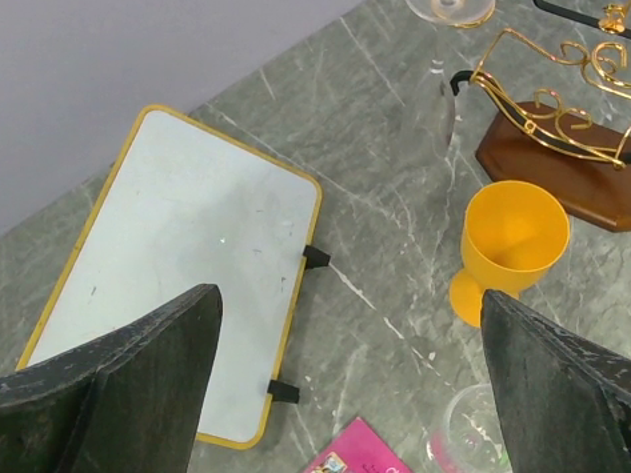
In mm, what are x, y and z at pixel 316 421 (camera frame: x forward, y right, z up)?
(514, 2, -182)

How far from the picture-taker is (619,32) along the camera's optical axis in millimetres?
446

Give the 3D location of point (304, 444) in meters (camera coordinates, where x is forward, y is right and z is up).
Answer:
(0.505, -0.010, -0.201)

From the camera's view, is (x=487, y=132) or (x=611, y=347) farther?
(x=487, y=132)

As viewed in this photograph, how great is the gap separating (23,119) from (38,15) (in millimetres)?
116

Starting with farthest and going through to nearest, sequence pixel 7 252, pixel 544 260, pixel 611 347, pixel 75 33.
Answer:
pixel 7 252 → pixel 75 33 → pixel 611 347 → pixel 544 260

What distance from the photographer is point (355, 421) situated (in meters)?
0.504

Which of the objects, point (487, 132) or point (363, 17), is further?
point (363, 17)

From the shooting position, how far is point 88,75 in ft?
1.929

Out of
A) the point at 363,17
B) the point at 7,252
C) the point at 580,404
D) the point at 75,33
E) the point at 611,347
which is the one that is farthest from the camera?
the point at 363,17

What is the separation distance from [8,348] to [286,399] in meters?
0.315

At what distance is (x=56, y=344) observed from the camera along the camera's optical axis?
0.436 meters

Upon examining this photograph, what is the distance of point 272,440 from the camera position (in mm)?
510

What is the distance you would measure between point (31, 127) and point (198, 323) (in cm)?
55.3

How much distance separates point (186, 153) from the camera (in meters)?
0.544

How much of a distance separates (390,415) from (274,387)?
0.386 feet

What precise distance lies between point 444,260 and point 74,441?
1.748 ft

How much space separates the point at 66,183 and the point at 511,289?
53.9cm

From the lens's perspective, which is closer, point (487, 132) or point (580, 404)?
point (580, 404)

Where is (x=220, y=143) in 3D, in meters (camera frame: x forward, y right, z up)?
(0.567, -0.100, 0.100)

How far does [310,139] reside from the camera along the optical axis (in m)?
0.675

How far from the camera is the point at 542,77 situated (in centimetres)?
68.7

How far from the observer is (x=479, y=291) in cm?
54.5
